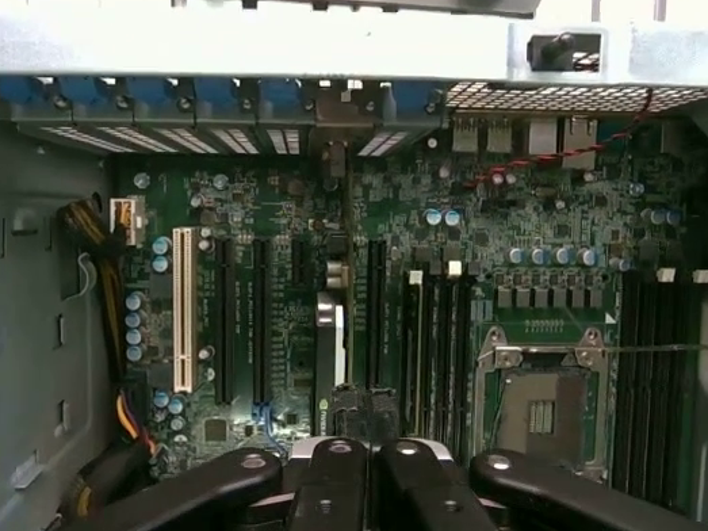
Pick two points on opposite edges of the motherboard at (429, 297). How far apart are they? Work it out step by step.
True span ~ 27.4 cm
Edges: (127, 296), (625, 299)
Span in pixels = sqrt((625 - 127)**2 + (299 - 296)**2) = 498 px
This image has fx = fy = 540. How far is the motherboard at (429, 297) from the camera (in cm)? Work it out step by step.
Distance = focal length * true span / span in pixels = 540 * 27.4 / 498 = 29.7 cm
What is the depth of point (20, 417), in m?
0.198
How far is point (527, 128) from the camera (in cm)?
26.6
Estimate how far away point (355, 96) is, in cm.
17.7
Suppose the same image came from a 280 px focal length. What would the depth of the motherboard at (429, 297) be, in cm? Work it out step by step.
Distance = focal length * true span / span in pixels = 280 * 27.4 / 498 = 15.4 cm
